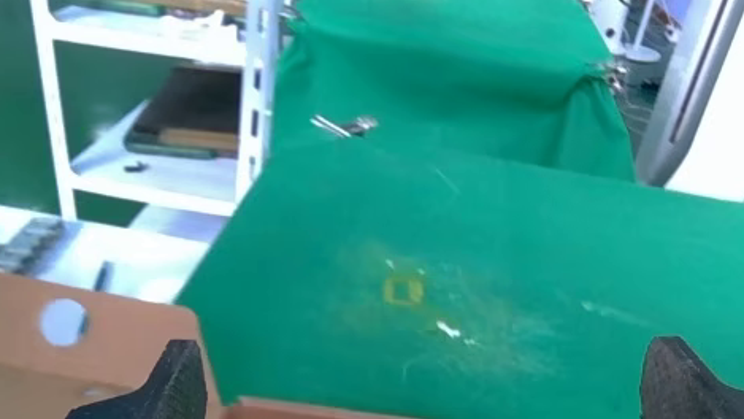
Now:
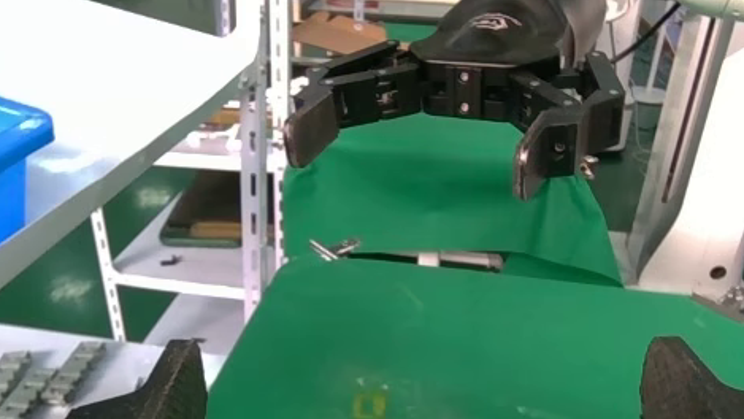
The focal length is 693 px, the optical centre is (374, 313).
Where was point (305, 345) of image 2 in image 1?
[319, 220]
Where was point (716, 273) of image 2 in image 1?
hidden
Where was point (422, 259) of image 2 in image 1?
hidden
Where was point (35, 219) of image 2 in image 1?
out of view
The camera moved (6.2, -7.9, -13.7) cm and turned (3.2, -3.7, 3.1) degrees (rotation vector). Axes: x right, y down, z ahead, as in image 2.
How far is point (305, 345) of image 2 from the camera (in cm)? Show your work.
Match in image 1: (319, 220)
Lens distortion: small
With the camera's turn undone = (319, 220) rotated by (-3.2, 3.7, -3.1) degrees = (360, 261)
Shift in y = 261 − 345 = -84 px
Pixels from centre = 261 − 313 = -52 px
Depth = (focal length × move down − pixels from centre × move ahead) / shift = (693 × (-7.9) − (-52) × (-13.7)) / (-84) = (-5474.7 − 712.4) / (-84) = -6187.1 / (-84) = 73.7 cm
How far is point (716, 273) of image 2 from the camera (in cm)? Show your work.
Match in image 1: hidden, so can't triangulate
Depth ≈ 188.5 cm
